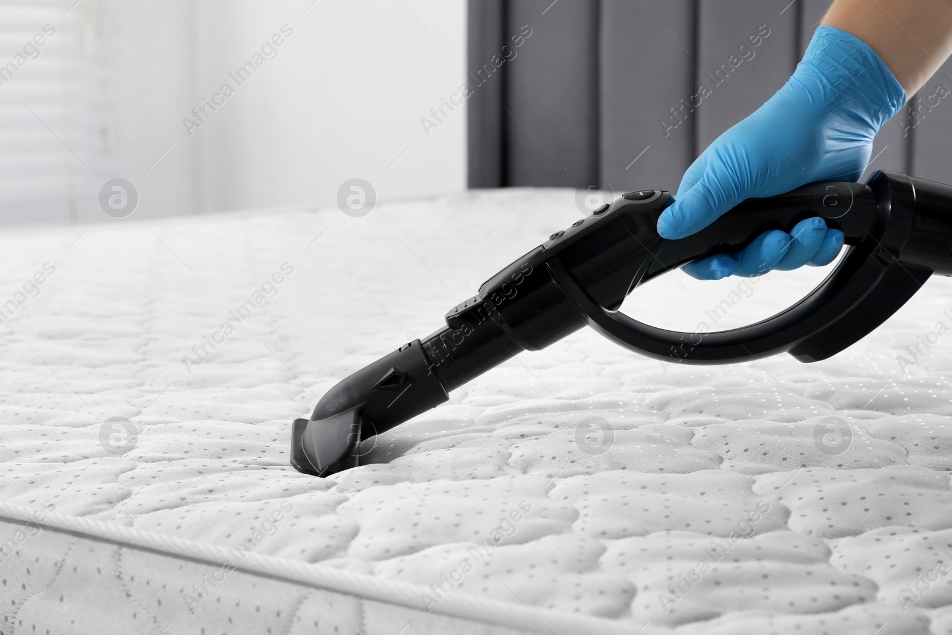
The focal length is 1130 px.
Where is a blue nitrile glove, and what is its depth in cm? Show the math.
Location: (789, 154)
Opposite edges: (690, 274), (875, 52)
Apparent span = √((875 − 690)² + (274 − 52)²) = 289 px
Real span ≈ 18.0 cm
Depth = focal length × real span ÷ apparent span = 1130 × 18.0 ÷ 289 = 70.4 cm
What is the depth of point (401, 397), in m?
0.637
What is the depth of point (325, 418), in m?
0.630
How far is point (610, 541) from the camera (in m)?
0.511
